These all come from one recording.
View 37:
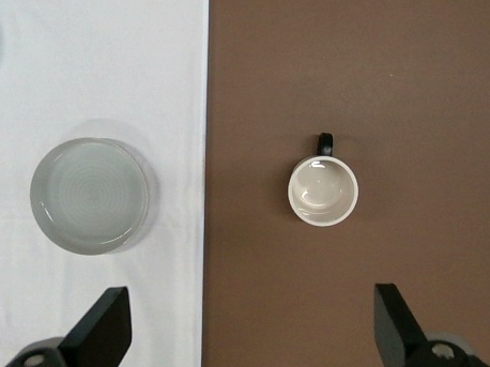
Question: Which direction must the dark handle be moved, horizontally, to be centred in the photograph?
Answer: left

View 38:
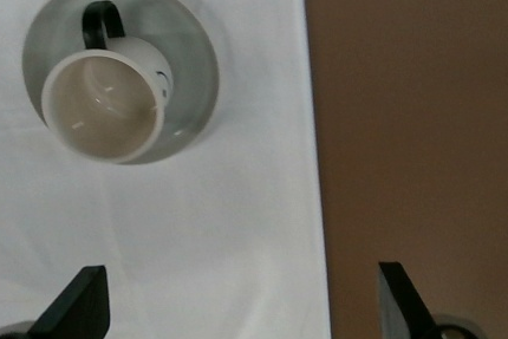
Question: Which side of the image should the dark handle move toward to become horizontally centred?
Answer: right

